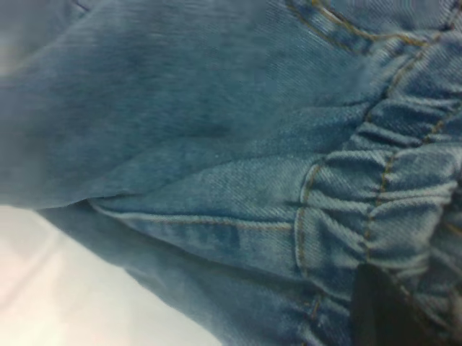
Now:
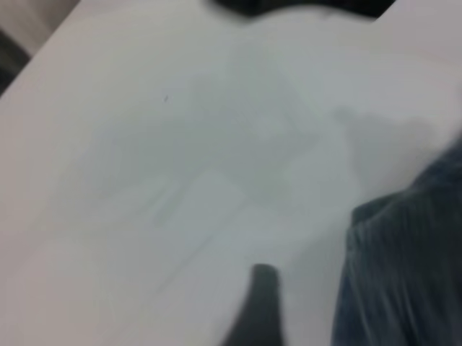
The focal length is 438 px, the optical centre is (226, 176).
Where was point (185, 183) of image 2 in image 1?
out of view
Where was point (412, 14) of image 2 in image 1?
out of view
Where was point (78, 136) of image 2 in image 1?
out of view
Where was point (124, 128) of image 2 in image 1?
out of view
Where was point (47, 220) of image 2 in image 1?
out of view
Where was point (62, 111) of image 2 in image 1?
out of view
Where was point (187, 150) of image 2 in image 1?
out of view
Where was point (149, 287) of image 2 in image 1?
out of view
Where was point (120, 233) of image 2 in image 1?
out of view
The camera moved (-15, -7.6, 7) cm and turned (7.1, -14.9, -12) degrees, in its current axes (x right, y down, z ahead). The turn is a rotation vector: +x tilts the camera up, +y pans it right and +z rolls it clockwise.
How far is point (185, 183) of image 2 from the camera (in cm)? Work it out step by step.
Match in image 1: out of view, so can't triangulate
Depth by eye ≈ 38.7 cm
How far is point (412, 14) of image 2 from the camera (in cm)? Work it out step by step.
Match in image 1: out of view, so can't triangulate
Depth by eye ≈ 34.9 cm
